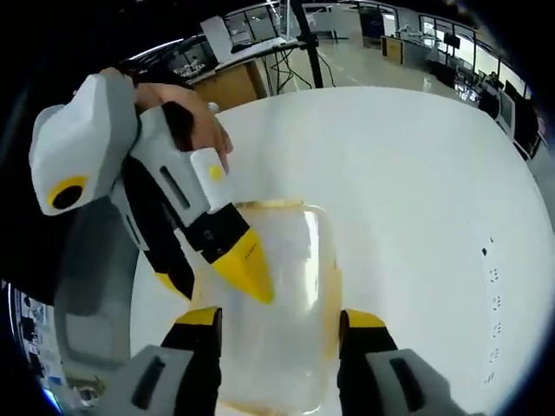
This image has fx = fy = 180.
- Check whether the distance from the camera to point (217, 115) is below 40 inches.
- yes
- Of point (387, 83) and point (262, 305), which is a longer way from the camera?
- point (387, 83)
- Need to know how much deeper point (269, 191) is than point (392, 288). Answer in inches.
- approx. 4.0 inches
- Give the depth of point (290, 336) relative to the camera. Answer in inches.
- approx. 6.5 inches
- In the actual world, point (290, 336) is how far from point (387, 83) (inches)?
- approx. 117.1 inches
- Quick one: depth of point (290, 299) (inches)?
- approx. 7.3 inches
